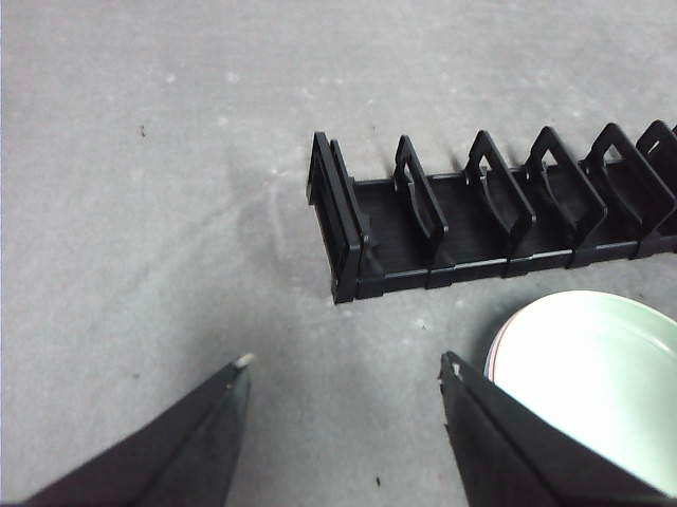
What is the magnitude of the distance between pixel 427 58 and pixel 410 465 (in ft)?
1.620

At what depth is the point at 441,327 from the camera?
0.396m

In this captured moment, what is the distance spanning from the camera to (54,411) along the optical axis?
1.040 ft

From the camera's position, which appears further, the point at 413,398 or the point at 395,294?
the point at 395,294

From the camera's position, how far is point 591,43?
27.55 inches

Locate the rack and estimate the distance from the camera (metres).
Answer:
(487, 210), 0.449 metres

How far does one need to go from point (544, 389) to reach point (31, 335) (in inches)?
15.05

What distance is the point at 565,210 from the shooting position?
1.478 feet

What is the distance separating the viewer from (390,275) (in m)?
0.396

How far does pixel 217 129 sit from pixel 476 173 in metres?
0.262

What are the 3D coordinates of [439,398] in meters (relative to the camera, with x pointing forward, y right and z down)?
(0.360, 0.070, 0.108)

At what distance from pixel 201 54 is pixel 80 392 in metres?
0.398

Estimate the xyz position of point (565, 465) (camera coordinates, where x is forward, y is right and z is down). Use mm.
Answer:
(73, 33, 32)

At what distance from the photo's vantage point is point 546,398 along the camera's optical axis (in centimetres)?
37.2

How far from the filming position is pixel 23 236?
15.26 inches

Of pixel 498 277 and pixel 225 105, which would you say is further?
pixel 225 105

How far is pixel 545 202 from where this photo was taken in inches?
18.33

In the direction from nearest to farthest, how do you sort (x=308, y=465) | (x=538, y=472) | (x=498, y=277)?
(x=538, y=472) → (x=308, y=465) → (x=498, y=277)
